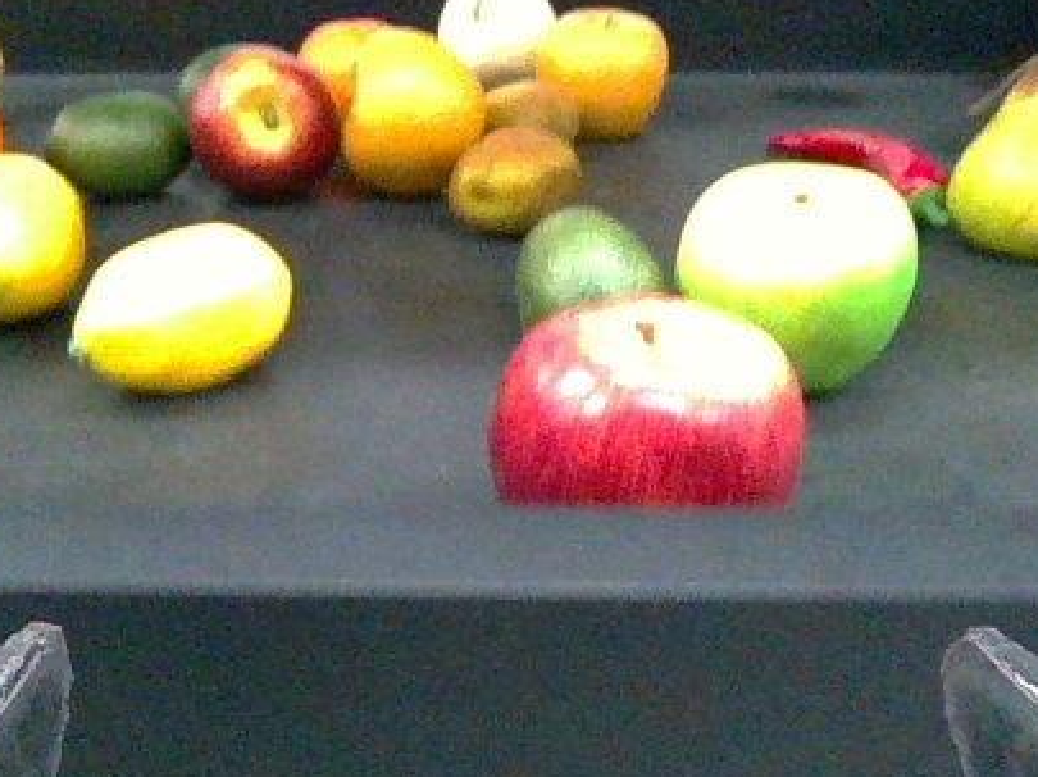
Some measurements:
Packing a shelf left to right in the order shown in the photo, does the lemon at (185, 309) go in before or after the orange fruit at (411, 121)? before
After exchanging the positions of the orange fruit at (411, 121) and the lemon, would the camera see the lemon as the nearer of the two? no
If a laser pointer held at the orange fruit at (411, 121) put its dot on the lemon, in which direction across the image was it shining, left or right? left
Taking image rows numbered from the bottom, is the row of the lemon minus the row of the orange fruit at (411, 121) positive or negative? negative
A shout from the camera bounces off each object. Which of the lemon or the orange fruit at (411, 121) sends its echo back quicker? the lemon
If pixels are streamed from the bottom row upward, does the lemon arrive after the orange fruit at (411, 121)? no
